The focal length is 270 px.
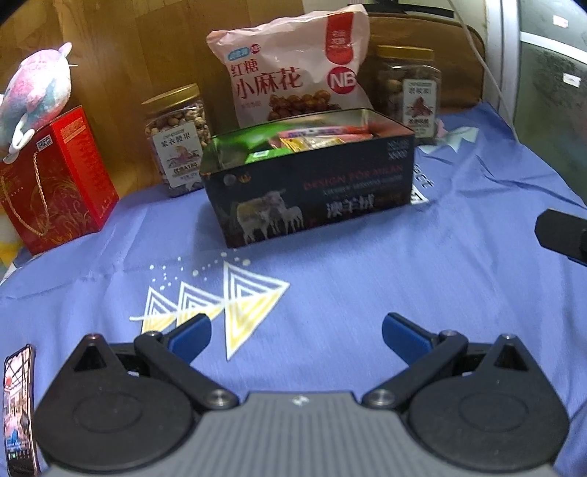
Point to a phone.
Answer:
(18, 411)

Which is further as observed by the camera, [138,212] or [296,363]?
[138,212]

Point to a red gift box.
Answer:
(55, 184)

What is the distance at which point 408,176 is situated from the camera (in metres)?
0.26

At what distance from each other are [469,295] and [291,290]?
14.8cm

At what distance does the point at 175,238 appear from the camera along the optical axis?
0.29 metres

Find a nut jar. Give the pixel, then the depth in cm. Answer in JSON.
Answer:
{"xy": [178, 136], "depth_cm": 33.2}

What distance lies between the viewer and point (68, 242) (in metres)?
0.33

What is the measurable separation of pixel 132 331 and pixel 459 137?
21.04 inches

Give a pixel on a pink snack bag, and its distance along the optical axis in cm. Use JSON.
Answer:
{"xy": [294, 70], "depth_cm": 32.2}

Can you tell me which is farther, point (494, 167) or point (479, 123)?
point (479, 123)

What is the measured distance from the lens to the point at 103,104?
33.2 cm

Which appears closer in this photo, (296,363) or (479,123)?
(296,363)

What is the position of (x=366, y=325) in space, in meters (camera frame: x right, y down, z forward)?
(0.049, 0.054, 0.189)

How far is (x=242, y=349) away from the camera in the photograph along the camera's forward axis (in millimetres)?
188

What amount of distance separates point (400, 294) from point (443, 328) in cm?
4.5

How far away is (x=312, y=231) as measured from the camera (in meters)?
0.27

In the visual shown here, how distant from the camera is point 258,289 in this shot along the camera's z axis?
0.23 meters

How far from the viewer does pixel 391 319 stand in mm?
125

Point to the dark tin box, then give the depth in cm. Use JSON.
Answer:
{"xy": [312, 191], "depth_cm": 24.6}

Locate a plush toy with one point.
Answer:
(37, 95)

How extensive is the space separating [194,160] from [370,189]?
258 millimetres

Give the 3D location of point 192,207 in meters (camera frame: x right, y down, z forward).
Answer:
(-0.146, -0.060, 0.347)
